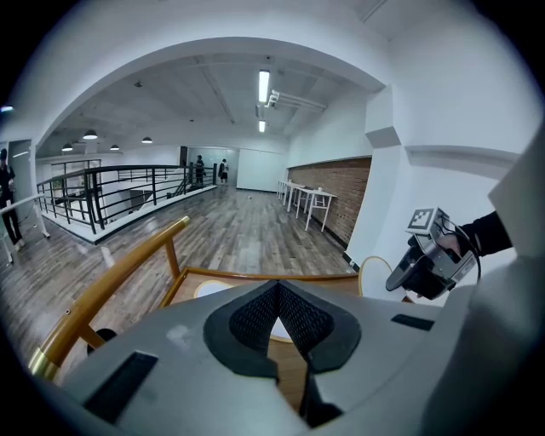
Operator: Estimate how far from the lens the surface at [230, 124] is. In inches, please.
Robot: roughly 177.6 in
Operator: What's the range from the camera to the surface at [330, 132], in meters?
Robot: roughly 2.290 m
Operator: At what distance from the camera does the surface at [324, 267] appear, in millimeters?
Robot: roughly 1437 mm
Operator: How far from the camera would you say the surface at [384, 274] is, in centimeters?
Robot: roughly 27.0 cm
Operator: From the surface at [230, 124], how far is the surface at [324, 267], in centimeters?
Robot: roughly 596.2 cm
